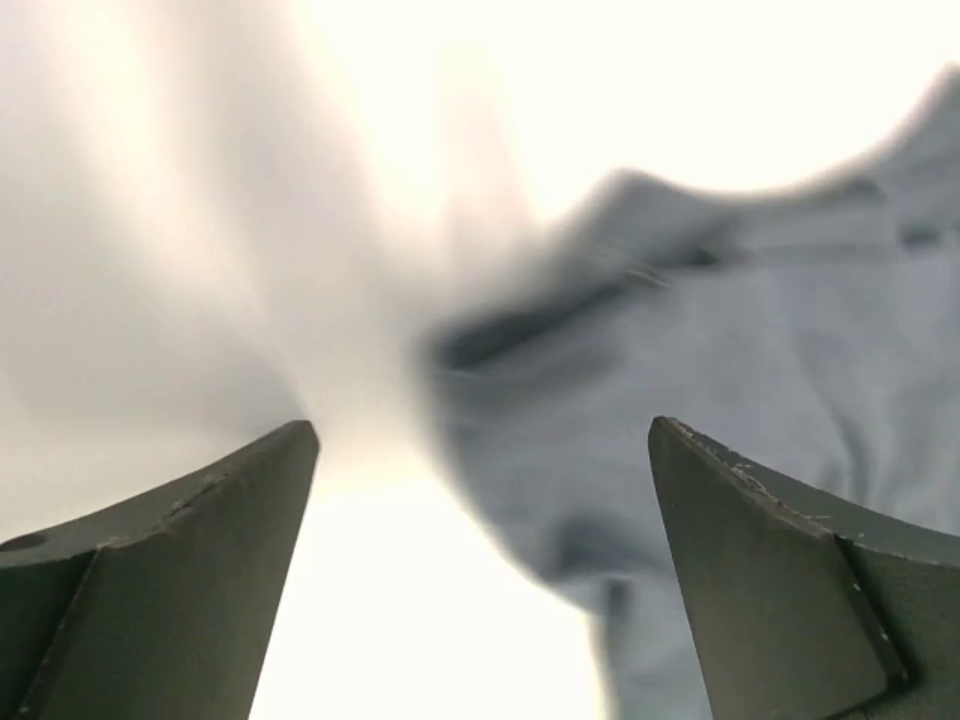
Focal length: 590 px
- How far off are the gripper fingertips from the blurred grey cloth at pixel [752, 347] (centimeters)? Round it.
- Around 11cm, I'd say.
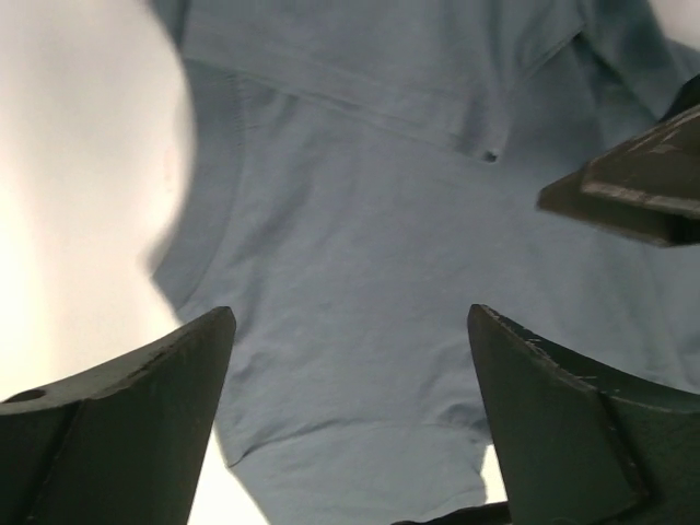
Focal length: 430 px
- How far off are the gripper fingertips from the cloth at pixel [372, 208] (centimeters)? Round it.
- Around 14cm, I'd say.
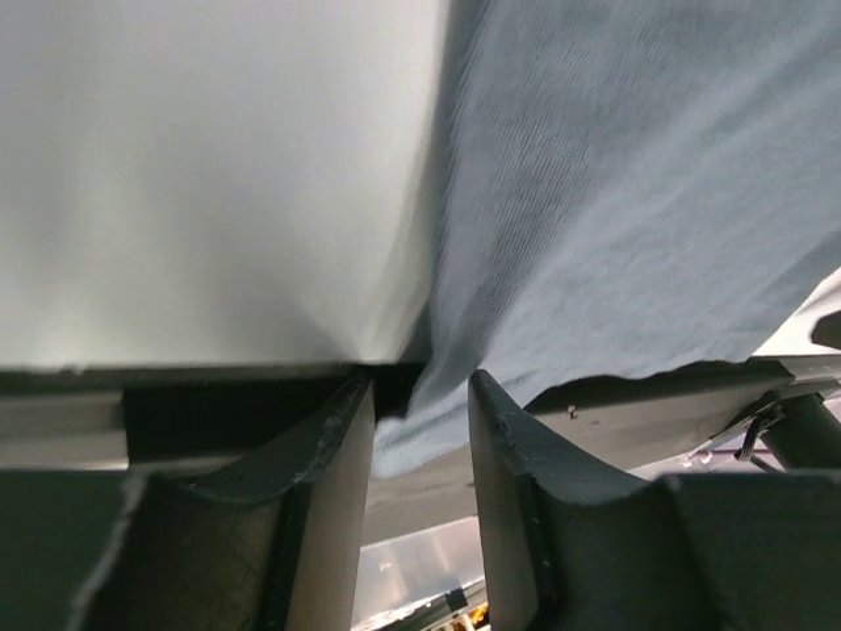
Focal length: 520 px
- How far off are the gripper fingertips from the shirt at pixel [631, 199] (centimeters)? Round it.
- Around 7cm, I'd say.
